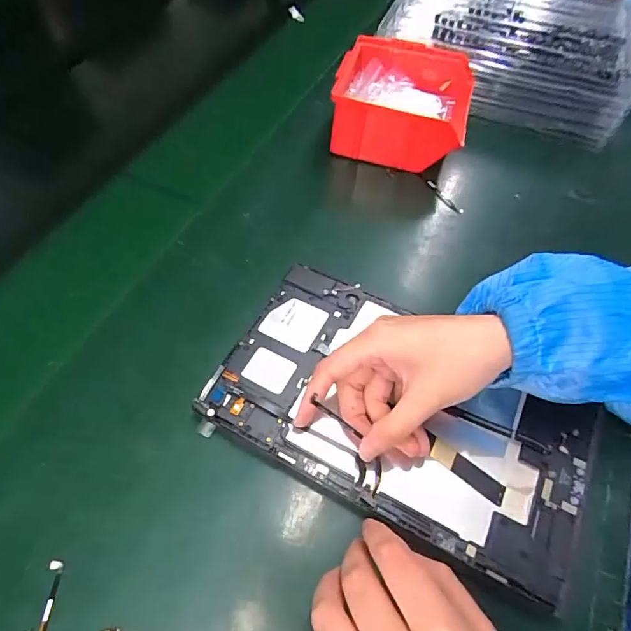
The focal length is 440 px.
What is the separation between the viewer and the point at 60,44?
35.24 inches

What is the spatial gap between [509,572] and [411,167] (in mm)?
369

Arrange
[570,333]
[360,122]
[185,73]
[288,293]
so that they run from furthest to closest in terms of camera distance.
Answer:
[185,73] > [360,122] > [288,293] > [570,333]

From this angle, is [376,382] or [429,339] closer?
[429,339]

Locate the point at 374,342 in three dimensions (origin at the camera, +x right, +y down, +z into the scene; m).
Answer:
(0.035, 0.017, 0.269)

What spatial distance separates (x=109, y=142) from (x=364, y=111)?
2.822ft

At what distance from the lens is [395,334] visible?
0.268 meters

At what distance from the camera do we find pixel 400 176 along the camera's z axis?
47.3cm

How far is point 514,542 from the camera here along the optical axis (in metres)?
0.262

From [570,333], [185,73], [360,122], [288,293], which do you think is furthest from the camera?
[185,73]

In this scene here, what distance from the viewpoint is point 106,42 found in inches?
36.40

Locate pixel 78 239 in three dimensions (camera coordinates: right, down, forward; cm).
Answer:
(-21.6, -6.9, 39.0)

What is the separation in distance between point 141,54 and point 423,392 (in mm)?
1037

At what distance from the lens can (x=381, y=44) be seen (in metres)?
0.490

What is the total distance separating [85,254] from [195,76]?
829mm

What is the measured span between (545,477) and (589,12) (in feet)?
1.871

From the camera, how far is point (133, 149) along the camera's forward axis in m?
1.092

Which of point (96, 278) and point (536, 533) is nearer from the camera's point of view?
point (536, 533)

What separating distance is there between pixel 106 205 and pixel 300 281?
0.691ft

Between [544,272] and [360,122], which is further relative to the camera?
[360,122]

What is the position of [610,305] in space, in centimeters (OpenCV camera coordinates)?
(16.8, -0.5, 26.5)

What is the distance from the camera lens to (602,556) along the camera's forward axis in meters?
0.281

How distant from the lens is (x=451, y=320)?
0.275 m
